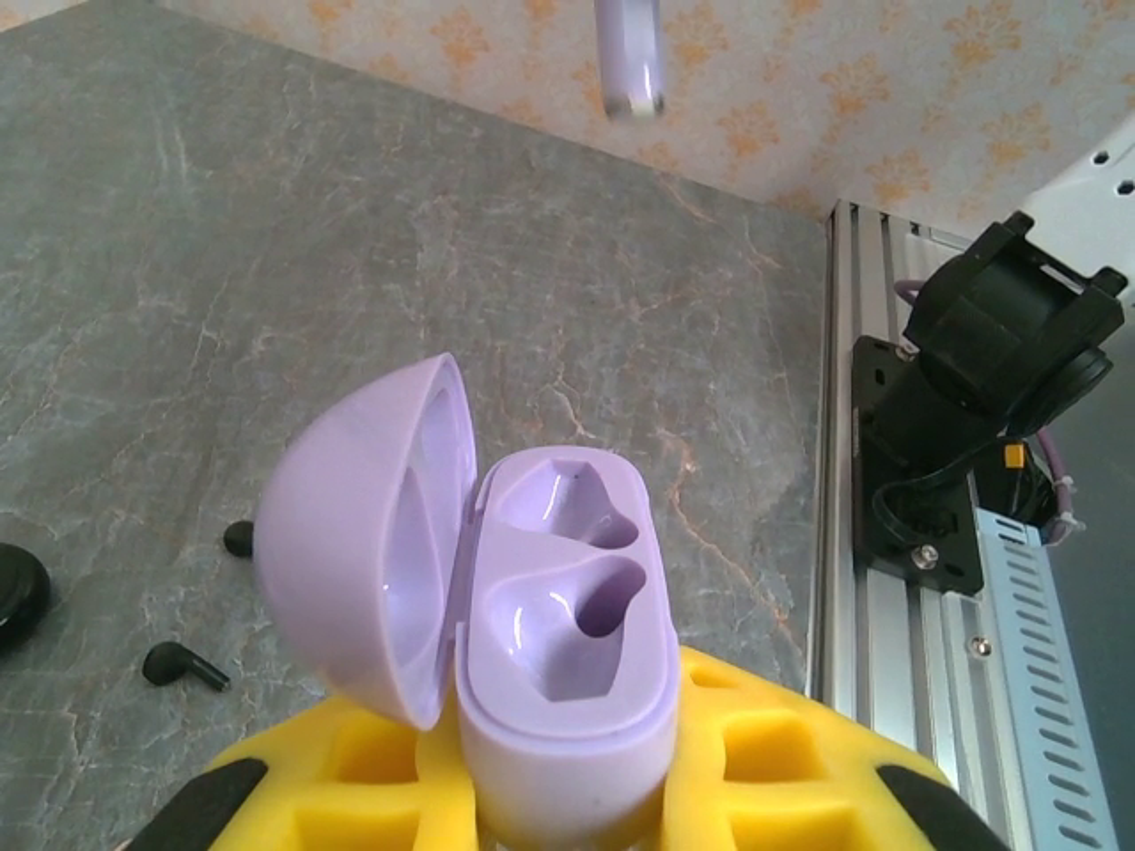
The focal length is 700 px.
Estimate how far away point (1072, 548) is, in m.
0.417
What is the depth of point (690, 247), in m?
0.551
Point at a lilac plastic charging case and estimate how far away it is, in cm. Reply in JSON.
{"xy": [529, 584], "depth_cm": 6.9}
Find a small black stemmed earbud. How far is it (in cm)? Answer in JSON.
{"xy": [171, 660], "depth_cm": 26.9}
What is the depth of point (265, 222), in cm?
47.1
